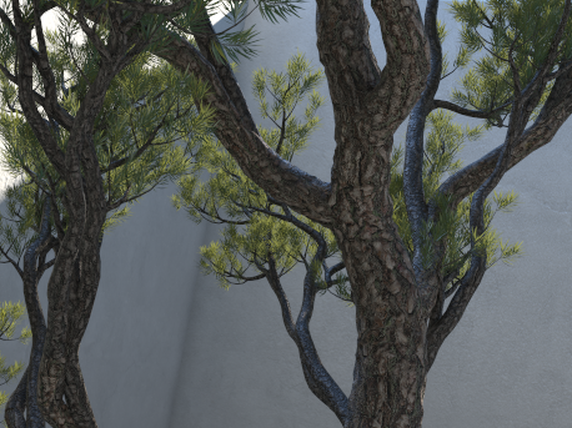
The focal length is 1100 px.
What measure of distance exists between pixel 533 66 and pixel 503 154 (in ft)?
0.73

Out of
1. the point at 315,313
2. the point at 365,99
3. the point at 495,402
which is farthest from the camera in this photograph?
the point at 315,313

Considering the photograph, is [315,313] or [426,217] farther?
[315,313]

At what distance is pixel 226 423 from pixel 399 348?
3.24 metres

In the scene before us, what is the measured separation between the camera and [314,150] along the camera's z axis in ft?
16.7

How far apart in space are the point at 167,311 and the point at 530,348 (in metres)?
1.56

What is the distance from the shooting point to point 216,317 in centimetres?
508

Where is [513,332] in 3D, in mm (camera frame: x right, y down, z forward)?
(933, 491, 4619)

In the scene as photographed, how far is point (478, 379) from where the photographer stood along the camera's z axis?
4627 mm

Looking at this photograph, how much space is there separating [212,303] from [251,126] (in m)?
3.23

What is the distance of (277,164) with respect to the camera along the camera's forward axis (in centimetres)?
192

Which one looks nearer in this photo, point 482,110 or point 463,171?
point 463,171

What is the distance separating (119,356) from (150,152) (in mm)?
2822

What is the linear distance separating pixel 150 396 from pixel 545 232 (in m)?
1.82

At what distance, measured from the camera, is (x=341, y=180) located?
1.85 metres

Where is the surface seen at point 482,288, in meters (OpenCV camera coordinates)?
(0.82, 0.32, 4.70)

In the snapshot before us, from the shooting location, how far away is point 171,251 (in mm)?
4877

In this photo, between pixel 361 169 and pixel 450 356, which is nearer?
pixel 361 169

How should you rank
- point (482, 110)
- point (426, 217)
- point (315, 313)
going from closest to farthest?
point (426, 217) < point (482, 110) < point (315, 313)

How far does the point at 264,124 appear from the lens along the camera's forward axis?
5.19 metres

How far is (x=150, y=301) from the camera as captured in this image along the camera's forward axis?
4.74 metres

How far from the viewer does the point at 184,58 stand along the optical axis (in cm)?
187

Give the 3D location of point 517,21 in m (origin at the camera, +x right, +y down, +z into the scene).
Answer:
(0.41, -0.34, 2.07)
